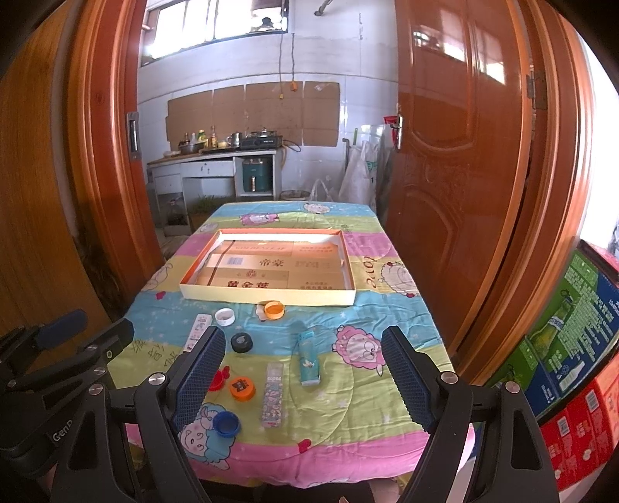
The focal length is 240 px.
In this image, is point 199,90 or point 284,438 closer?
point 284,438

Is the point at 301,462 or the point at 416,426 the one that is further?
the point at 416,426

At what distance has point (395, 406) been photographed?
0.760 feet

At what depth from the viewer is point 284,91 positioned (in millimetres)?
1809

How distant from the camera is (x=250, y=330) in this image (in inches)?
13.36

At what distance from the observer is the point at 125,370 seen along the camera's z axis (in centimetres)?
24.5

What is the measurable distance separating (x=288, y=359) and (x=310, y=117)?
7.321ft

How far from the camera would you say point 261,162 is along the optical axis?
5.980 ft

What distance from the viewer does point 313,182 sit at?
2256mm

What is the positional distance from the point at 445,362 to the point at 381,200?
1.64 meters

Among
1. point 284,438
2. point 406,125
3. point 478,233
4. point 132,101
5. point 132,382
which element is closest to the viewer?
point 284,438

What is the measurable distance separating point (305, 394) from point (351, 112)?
2.33m

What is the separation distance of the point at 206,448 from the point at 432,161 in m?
0.99

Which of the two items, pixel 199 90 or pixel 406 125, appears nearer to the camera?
pixel 406 125

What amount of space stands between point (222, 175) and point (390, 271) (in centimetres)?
172.5

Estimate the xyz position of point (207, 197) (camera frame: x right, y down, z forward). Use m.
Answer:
(-0.952, -0.652, 2.127)

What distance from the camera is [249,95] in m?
1.82

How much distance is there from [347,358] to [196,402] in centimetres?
25.3

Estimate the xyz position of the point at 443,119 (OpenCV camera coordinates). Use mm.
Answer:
(473, -499, 605)

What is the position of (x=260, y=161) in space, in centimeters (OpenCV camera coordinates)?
(-36.9, -84.8, 181.9)

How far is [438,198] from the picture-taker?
28.74 inches

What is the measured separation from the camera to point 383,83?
67.14 inches

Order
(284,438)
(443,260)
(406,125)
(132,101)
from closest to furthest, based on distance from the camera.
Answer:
(284,438), (132,101), (443,260), (406,125)
